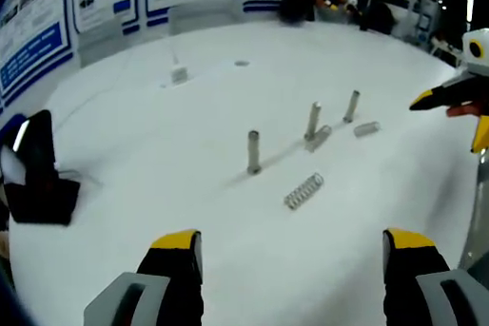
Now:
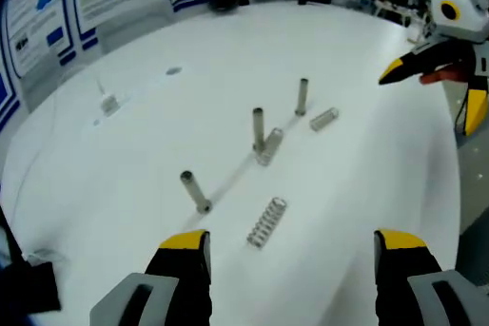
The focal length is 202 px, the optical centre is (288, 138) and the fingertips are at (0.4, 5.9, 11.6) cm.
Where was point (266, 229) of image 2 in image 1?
[300, 197]
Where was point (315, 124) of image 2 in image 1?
[358, 131]
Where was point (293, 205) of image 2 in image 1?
[327, 186]
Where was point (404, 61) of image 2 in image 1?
[434, 92]
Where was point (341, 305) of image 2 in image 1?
[352, 286]
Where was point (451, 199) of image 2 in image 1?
[460, 214]
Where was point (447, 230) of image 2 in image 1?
[453, 240]
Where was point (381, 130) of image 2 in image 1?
[410, 148]
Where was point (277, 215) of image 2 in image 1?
[312, 189]
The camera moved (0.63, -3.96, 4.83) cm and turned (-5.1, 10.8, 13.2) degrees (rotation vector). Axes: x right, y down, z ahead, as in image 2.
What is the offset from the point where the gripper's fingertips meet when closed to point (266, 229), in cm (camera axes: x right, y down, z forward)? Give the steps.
Match in image 1: (300, 197)
Lens distortion: too large to triangulate
Depth by eye ≈ 17.5 cm
Right of the camera ≈ -2.1 cm
Down from the camera ≈ 8.5 cm
Offset = (right, down, depth) − fingertips = (-2.1, 8.5, 17.5) − (0.4, 5.9, 11.6) = (-2.5, 2.6, 5.9) cm
If I closed now, would that point be between the fingertips? no
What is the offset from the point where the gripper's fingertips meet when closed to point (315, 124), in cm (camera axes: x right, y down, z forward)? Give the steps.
Match in image 1: (358, 131)
Lens distortion: too large to triangulate
Depth by eye ≈ 27.4 cm
Right of the camera = (x − centre x) × depth / focal length = (315 − 288) × 27.4 / 202 = 3.7 cm
Down from the camera = (y − centre y) × depth / focal length = (124 − 138) × 27.4 / 202 = -1.9 cm
Offset = (right, down, depth) − fingertips = (3.7, -1.9, 27.4) − (0.4, 5.9, 11.6) = (3.3, -7.8, 15.8) cm
If I closed now, would that point be between the fingertips? no
